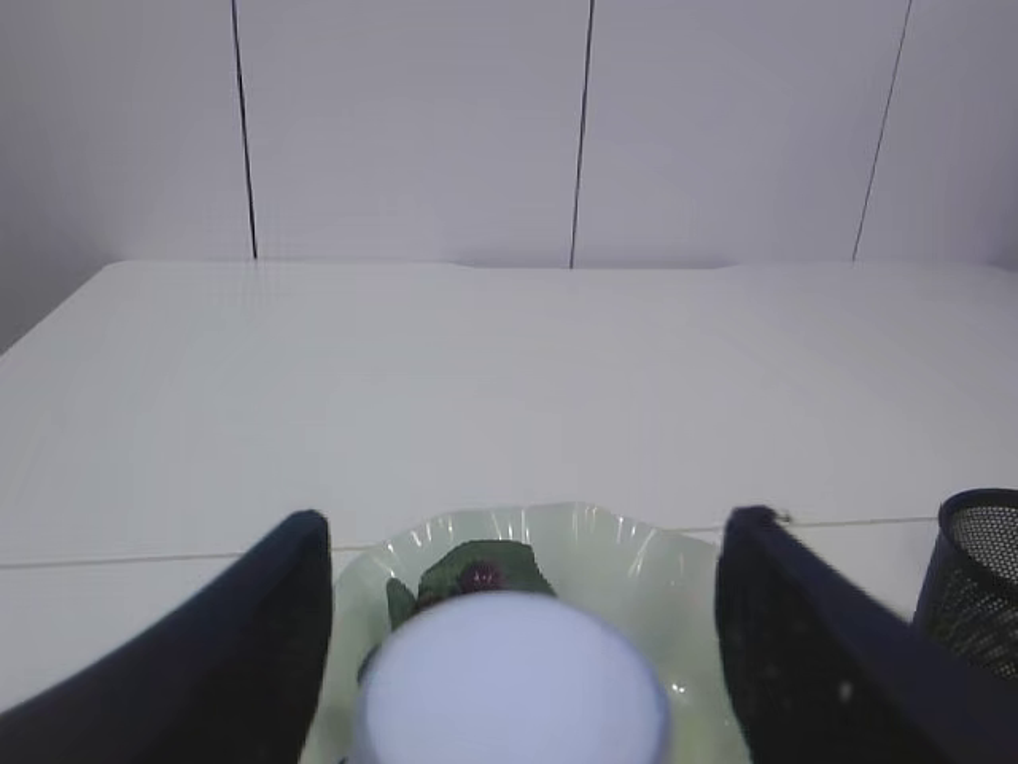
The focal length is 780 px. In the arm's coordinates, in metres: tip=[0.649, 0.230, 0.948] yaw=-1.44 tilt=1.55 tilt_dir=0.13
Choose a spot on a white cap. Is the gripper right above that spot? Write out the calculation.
White cap: pixel (509, 686)
Where the gripper would land: below the picture
Offset right in the picture ≈ -0.002 m
Offset up in the picture ≈ -0.031 m (measured in the arm's xy plane; from this camera angle, the point appears above the landing spot)
Picture right, in the arm's axes = (cos(yaw), sin(yaw)) = (cos(-1.44), sin(-1.44)) = (0.130, -0.991)
Picture up, in the arm's axes = (-sin(yaw), cos(yaw)) = (0.991, 0.130)
Move = offset right * picture right + offset up * picture up = -0.002 * (0.130, -0.991) + (-0.031) * (0.991, 0.130) = (-0.031, -0.002) m
Goal = tip + move = (0.649, 0.230) + (-0.031, -0.002) = (0.618, 0.228) m
Length of the move = sqrt((-0.031)^2 + (-0.002)^2) = 0.031 m
Lined up (within 0.02 m)? 0.031 >= 0.02, so no
